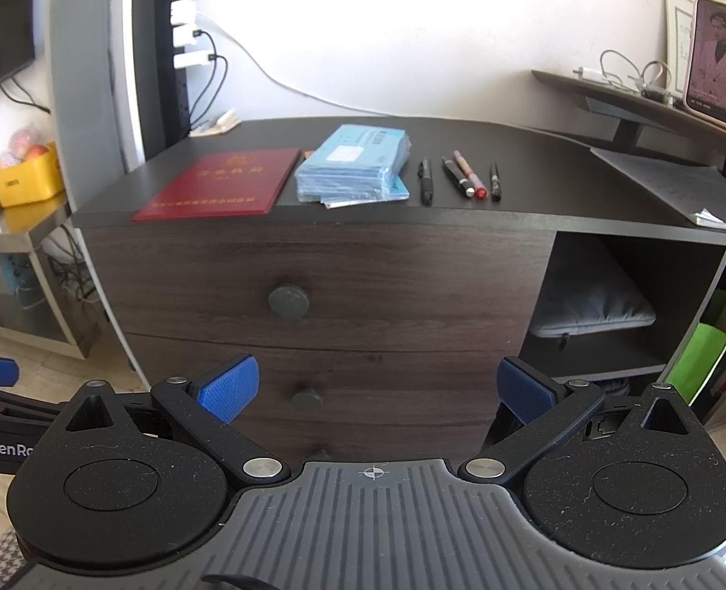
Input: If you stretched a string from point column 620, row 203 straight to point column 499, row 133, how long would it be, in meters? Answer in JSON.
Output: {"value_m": 0.323}
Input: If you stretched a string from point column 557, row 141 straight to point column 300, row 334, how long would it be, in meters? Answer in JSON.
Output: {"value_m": 0.594}
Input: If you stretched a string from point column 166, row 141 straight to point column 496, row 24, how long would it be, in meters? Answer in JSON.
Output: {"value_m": 0.728}
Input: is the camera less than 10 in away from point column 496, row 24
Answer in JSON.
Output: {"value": false}
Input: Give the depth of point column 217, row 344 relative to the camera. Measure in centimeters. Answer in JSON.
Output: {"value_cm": 48.3}
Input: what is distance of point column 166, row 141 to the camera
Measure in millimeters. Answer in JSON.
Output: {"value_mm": 667}
